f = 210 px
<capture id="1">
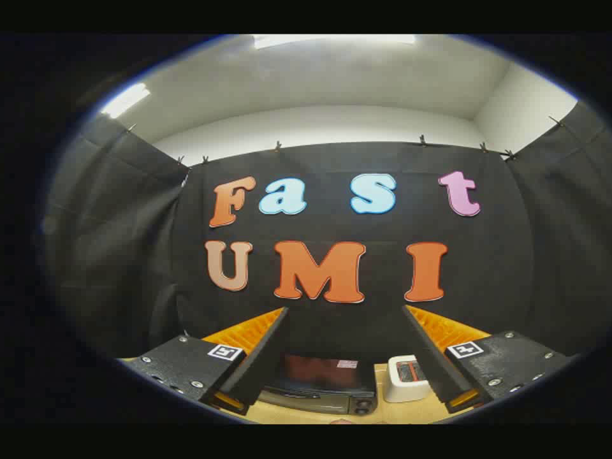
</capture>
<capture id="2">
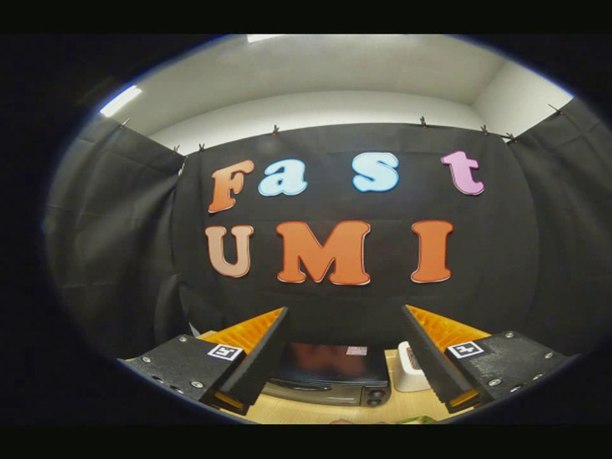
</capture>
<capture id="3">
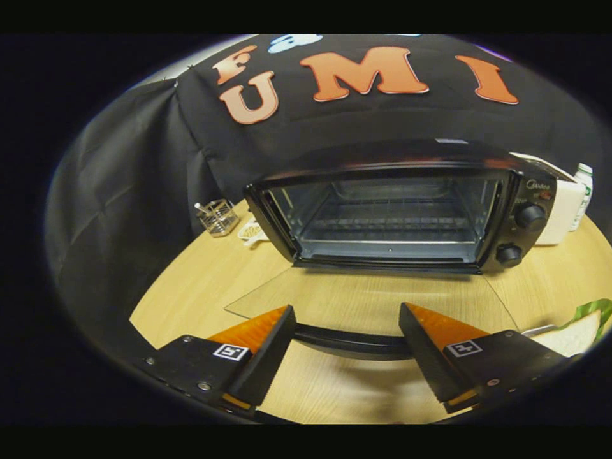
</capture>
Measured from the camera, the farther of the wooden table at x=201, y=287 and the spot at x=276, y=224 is the wooden table at x=201, y=287.
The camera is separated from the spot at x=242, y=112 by 72.8 cm.
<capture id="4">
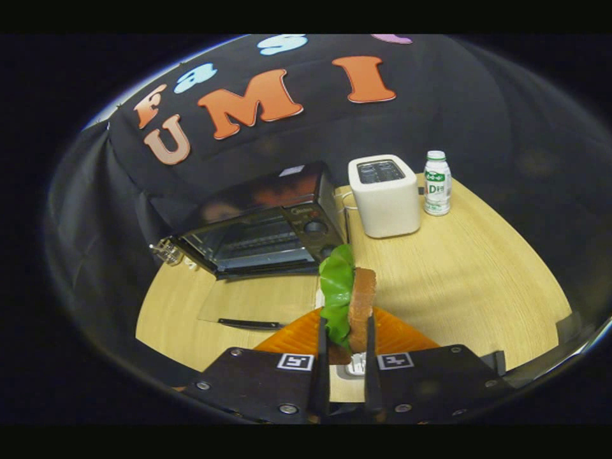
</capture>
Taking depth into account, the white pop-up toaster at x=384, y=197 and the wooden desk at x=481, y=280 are 24.4 cm apart.
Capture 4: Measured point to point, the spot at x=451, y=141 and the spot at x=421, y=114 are 16.6 cm apart.
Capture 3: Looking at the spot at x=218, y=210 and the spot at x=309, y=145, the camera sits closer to the spot at x=218, y=210.
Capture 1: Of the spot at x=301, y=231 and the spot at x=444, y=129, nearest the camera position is the spot at x=301, y=231.
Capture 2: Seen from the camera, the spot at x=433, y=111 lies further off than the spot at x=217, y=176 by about 57.0 cm.
